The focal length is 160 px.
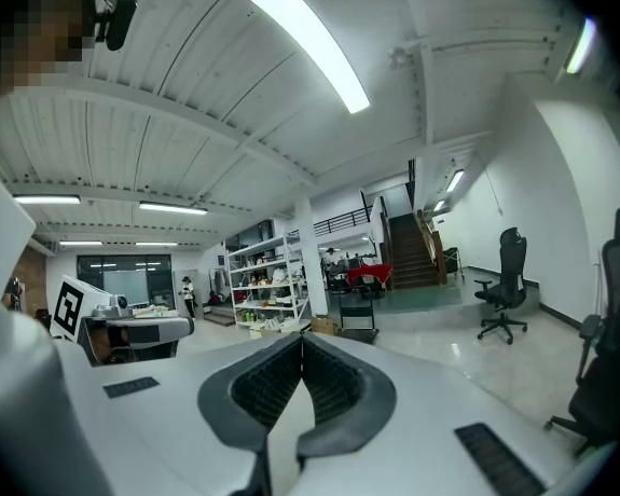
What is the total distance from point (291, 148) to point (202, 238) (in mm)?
4624

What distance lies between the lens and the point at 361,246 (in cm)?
967.4

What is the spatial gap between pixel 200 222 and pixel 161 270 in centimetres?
300.4

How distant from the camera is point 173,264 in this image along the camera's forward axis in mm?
4862

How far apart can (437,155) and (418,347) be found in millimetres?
2971

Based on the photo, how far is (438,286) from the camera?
3.197m

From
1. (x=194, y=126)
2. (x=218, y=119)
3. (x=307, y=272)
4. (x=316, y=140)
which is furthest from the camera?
(x=307, y=272)

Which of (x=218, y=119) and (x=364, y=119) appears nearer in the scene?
(x=218, y=119)

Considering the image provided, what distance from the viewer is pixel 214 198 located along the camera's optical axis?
2962mm

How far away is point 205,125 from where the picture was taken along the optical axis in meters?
1.241

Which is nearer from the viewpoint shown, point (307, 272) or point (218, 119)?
point (218, 119)

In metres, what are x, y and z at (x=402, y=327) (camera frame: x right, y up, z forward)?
(1.456, -1.223, 2.204)

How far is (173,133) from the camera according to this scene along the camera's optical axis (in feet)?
4.173

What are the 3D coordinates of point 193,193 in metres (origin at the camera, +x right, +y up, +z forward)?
(-2.149, 1.031, 2.559)

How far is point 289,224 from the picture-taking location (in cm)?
637.2

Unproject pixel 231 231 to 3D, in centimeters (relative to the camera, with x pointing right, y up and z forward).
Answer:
(-239.8, 52.2, 466.6)

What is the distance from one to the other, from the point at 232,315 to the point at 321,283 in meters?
3.356

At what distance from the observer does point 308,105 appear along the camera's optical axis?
4.700ft

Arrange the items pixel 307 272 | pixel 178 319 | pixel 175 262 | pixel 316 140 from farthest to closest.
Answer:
pixel 175 262
pixel 307 272
pixel 316 140
pixel 178 319

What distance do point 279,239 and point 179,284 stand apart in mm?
4798

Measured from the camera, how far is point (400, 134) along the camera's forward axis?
77.93 inches

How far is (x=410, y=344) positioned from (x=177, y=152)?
153.45 inches
